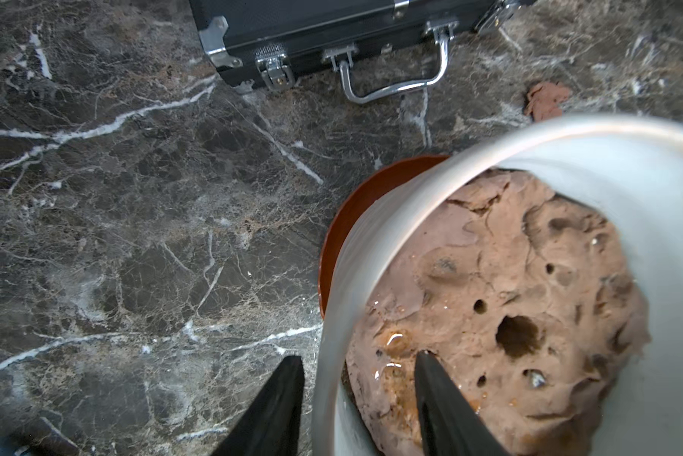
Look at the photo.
Question: What distance along the pointing axis separates the jaws from the black case near (267, 42)? Round it.
Answer: Roughly 16 centimeters.

Question: If the end effector should aim straight at the black case near (267, 42), what in-plane move is needed? Round it.
Answer: Left by 7 centimeters, up by 11 centimeters.

Question: How far apart are the jaw tips and the metal handle near (444, 30)? Round it.
Answer: Roughly 26 centimeters.

